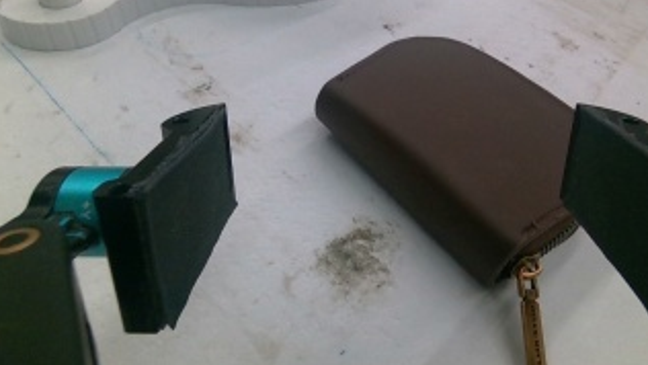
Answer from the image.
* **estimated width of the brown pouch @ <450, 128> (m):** 0.11
